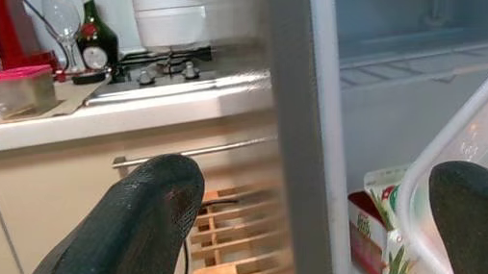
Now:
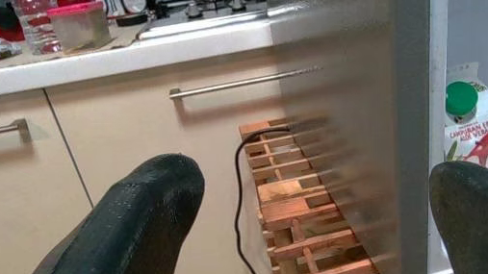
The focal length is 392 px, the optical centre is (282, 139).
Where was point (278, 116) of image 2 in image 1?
[228, 186]
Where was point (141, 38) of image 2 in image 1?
[87, 105]
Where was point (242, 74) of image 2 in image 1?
[190, 144]
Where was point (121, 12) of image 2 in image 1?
[81, 68]
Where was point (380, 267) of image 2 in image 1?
out of view
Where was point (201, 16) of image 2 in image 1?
[153, 83]
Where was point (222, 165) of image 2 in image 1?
hidden
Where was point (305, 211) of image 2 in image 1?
out of view
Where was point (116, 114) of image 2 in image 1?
[56, 182]
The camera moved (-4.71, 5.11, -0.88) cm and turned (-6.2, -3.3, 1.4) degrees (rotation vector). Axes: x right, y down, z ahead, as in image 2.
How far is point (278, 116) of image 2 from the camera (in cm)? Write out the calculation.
Same point in image 1: (228, 186)
Lens distortion: small
Without the rotation = (228, 186) rotated by (6.2, 3.3, -1.4) degrees = (252, 144)
Shift in y = 144 - 116 = 28 px
Pixels from centre = 144 - 139 = 5 px
Depth = (focal length · move down - pixels from centre · move ahead) / shift = (392 · 5.11 - 5 · (-0.88)) / 28 = (2003.12 - (-4.4)) / 28 = 2007.52 / 28 = 71.7 cm
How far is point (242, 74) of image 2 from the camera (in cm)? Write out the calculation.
Same point in image 1: (190, 144)
Lens distortion: small
Without the rotation = (190, 144) rotated by (6.2, 3.3, -1.4) degrees = (213, 104)
Shift in y = 104 - 74 = 30 px
Pixels from centre = 104 - 139 = -35 px
Depth = (focal length · move down - pixels from centre · move ahead) / shift = (392 · 5.11 - (-35) · (-0.88)) / 30 = (2003.12 - 30.8) / 30 = 1972.32 / 30 = 65.7 cm
